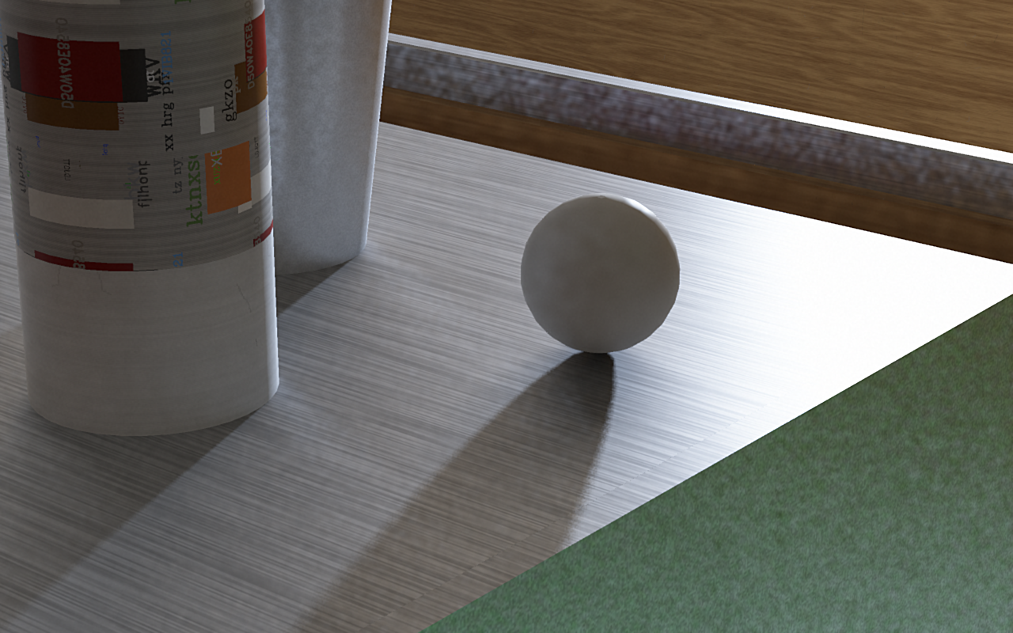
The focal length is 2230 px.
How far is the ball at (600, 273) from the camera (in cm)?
54.7
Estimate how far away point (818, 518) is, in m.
0.539
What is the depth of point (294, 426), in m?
0.515
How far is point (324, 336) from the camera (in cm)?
57.0
